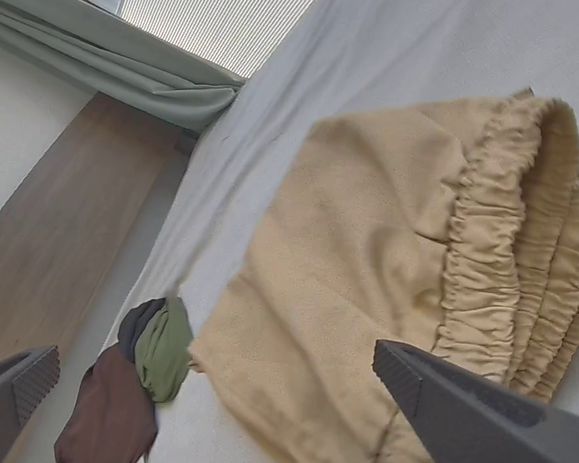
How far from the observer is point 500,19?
0.660 ft

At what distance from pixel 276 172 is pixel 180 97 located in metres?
0.813

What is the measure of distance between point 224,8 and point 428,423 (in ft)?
3.816

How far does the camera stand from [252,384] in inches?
7.35

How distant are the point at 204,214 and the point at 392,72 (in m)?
0.441

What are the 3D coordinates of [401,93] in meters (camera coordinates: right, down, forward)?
(0.101, -0.116, 0.280)

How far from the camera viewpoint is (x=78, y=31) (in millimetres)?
884

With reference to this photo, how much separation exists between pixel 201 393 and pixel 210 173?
554 millimetres

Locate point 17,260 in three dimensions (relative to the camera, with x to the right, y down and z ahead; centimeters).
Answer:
(-76.2, 11.0, 77.5)

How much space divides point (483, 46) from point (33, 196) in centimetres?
113.7

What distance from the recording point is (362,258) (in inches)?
6.54

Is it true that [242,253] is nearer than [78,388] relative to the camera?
Yes

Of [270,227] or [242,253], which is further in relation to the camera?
[242,253]

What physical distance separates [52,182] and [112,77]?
438mm

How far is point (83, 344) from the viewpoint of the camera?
81.4 cm

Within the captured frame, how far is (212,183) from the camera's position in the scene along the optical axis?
2.301 ft

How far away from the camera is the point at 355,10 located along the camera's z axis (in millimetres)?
478

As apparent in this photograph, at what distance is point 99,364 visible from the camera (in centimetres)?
49.6

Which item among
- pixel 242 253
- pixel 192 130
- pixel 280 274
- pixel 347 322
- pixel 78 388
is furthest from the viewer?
pixel 192 130

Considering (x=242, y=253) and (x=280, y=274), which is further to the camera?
(x=242, y=253)

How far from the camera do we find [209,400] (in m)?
0.309

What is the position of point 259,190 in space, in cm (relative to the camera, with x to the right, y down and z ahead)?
(-4.1, -5.6, 46.5)

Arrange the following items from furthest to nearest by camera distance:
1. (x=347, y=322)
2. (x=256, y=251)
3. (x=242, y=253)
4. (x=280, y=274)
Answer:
(x=242, y=253), (x=256, y=251), (x=280, y=274), (x=347, y=322)
